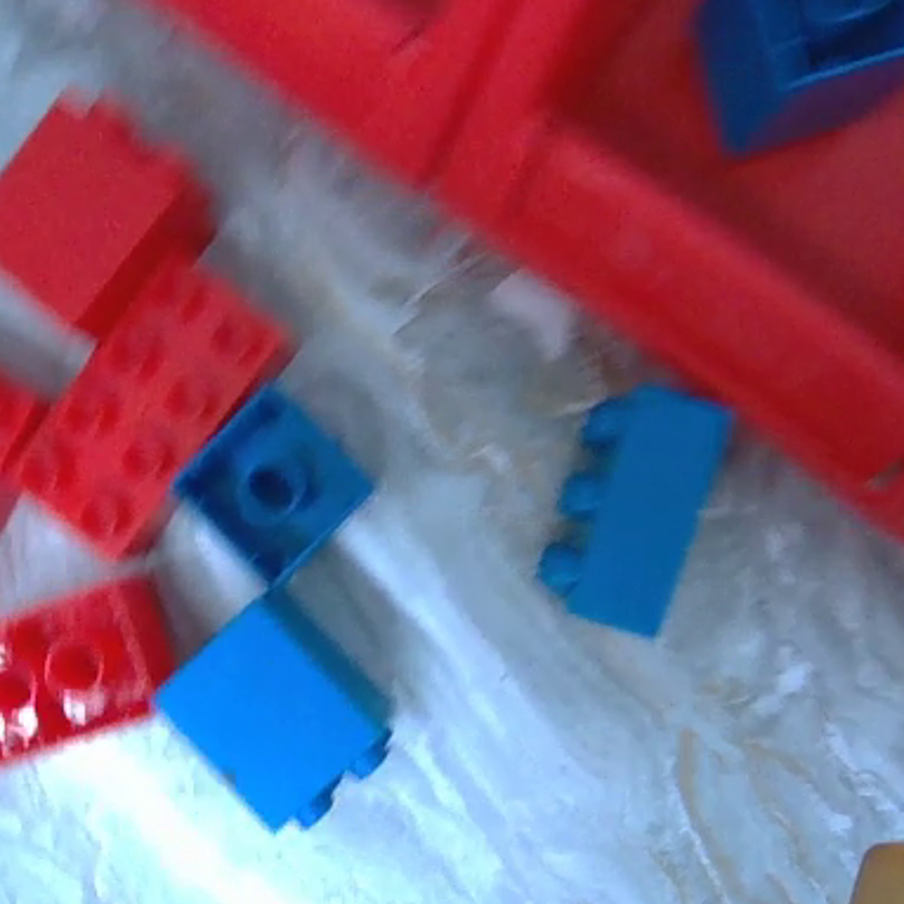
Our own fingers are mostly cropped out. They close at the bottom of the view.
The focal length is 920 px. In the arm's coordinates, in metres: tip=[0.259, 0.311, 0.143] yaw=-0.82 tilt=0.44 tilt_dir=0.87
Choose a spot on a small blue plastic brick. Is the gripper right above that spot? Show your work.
Small blue plastic brick: pixel (657, 442)
Going straight down, the gripper lands at: (425, 696)
Gap right in the image ≈ 0.047 m
Gap up in the image ≈ 0.055 m
Image right, in the arm's axes = (cos(yaw), sin(yaw)) = (cos(-0.82), sin(-0.82)) = (0.682, -0.731)
Image up, in the arm's axes = (-sin(yaw), cos(yaw)) = (0.731, 0.682)
Move = gap right · image right + gap up · image up = 0.047 · (0.682, -0.731) + 0.055 · (0.731, 0.682) = (0.072, 0.003) m
Goal = tip + move = (0.259, 0.311) + (0.072, 0.003) = (0.331, 0.314) m
Length of the move = √(0.072² + 0.003²) = 0.072 m
Lined up (within 0.02 m)? 0.072 ≥ 0.02, so no
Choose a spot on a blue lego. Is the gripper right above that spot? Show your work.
Blue lego: pixel (798, 53)
Going straight down, the gripper lands at: (425, 696)
Gap right in the image ≈ 0.071 m
Gap up in the image ≈ 0.125 m
Image right, in the arm's axes = (cos(yaw), sin(yaw)) = (cos(-0.82), sin(-0.82)) = (0.682, -0.731)
Image up, in the arm's axes = (-sin(yaw), cos(yaw)) = (0.731, 0.682)
Move = gap right · image right + gap up · image up = 0.071 · (0.682, -0.731) + 0.125 · (0.731, 0.682) = (0.140, 0.033) m
Goal = tip + move = (0.259, 0.311) + (0.140, 0.033) = (0.399, 0.344) m
Length of the move = √(0.140² + 0.033²) = 0.144 m
Lined up (within 0.02 m)? 0.144 ≥ 0.02, so no
